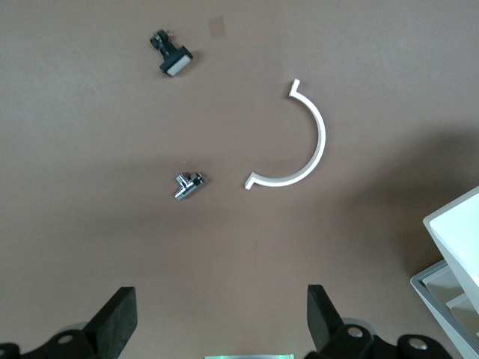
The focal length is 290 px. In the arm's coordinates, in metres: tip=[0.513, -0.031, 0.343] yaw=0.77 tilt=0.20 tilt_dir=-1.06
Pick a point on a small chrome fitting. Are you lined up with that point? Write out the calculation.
Small chrome fitting: at (188, 185)
Where the gripper would land: (246, 161)
Offset right in the image ≈ -0.100 m
Offset up in the image ≈ -0.037 m
Image right, in the arm's axes = (cos(yaw), sin(yaw)) = (cos(0.77), sin(0.77)) = (0.718, 0.696)
Image up, in the arm's axes = (-sin(yaw), cos(yaw)) = (-0.696, 0.718)
Move = offset right × image right + offset up × image up = -0.100 × (0.718, 0.696) + (-0.037) × (-0.696, 0.718) = (-0.046, -0.096) m
Target = tip + move = (0.513, -0.031) + (-0.046, -0.096) = (0.467, -0.127) m
Length of the move = √((-0.046)² + (-0.096)²) = 0.106 m
Lined up (within 0.02 m)? 0.106 ≥ 0.02, so no
